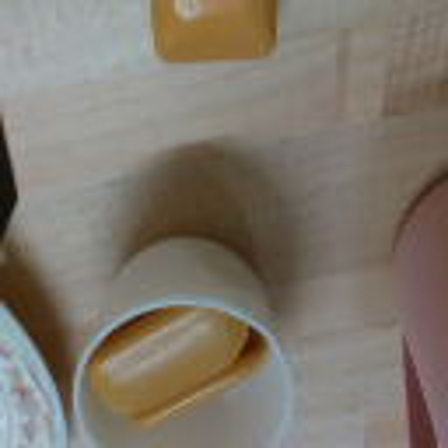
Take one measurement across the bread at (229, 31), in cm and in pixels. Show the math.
Physical size ≈ 4.2 cm
Opposite edges: (155, 31), (274, 31)
Size in pixels = 274 − 155 = 119 px
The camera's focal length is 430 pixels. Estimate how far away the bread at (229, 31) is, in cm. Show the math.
Depth = focal length × physical size ÷ size in pixels = 430 × 4.2 ÷ 119 = 15.2 cm
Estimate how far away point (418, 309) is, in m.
0.208
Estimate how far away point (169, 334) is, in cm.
19.5
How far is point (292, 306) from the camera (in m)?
0.252
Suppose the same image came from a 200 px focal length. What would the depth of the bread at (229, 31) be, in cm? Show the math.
Depth = focal length × physical size ÷ size in pixels = 200 × 4.2 ÷ 119 = 7.1 cm
